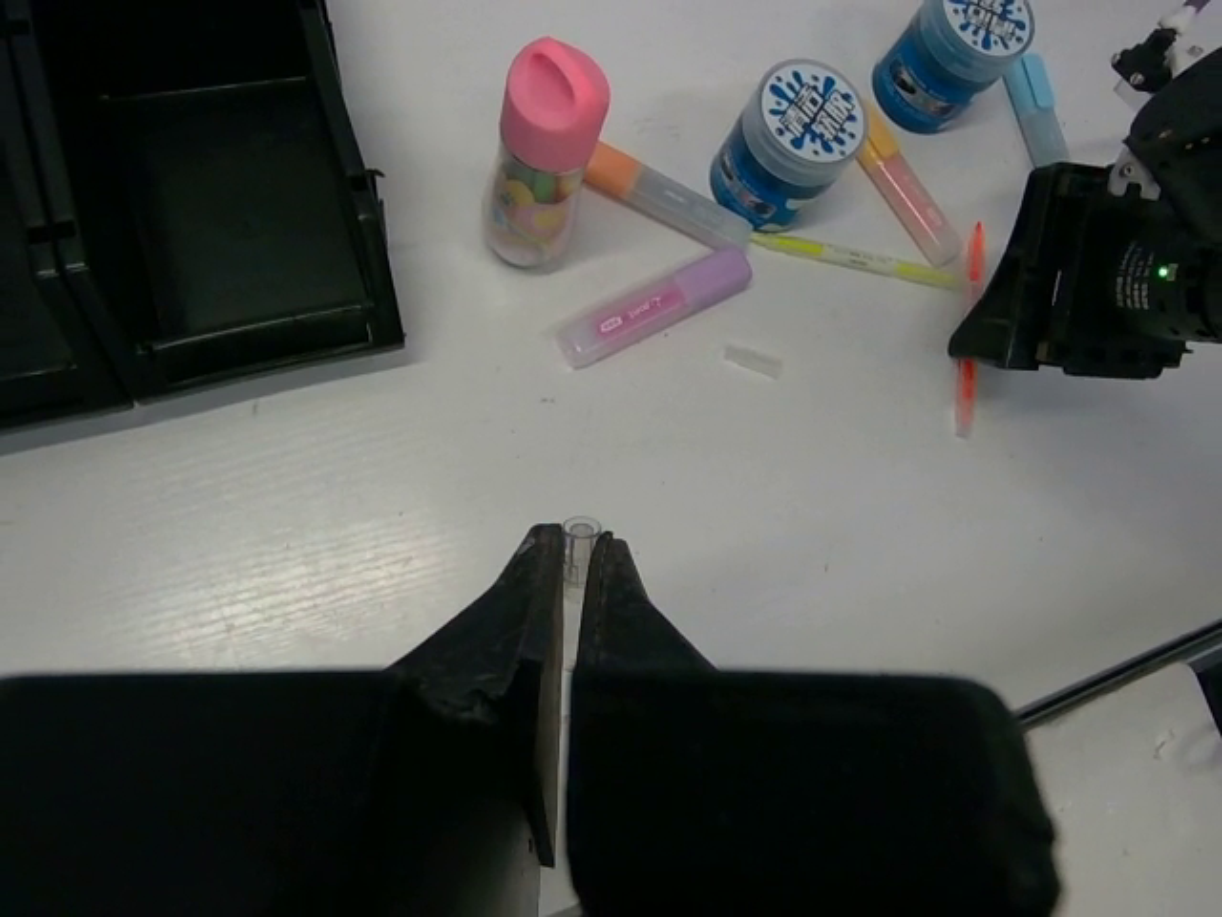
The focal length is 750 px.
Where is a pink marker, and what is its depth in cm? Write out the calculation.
Location: (646, 310)
Endpoints: (562, 351), (748, 261)
Span in pixels = sqrt((748 - 562)^2 + (351 - 261)^2) = 207 px
Real span ≈ 11.7 cm
Distance from the camera = focal length * real span / span in pixels = 750 * 11.7 / 207 = 42.4 cm
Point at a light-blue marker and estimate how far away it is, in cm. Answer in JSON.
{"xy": [1028, 85], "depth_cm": 50.0}
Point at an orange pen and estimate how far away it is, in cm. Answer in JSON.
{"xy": [965, 386], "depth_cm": 45.4}
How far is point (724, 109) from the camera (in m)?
0.456
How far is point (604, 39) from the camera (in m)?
0.447
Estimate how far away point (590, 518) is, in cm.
38.8
